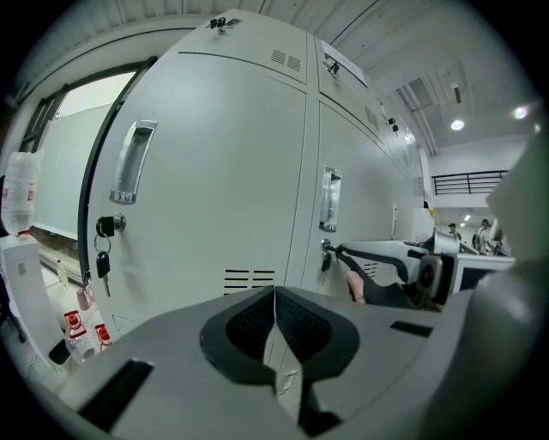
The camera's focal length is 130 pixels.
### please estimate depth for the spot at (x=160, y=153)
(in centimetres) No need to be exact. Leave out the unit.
12

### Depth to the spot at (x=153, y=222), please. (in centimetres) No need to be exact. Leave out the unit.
12

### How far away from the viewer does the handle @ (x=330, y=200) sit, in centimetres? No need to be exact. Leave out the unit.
21

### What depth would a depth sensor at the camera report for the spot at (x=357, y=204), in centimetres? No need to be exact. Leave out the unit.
23

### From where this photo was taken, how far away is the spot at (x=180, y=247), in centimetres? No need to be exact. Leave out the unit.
13

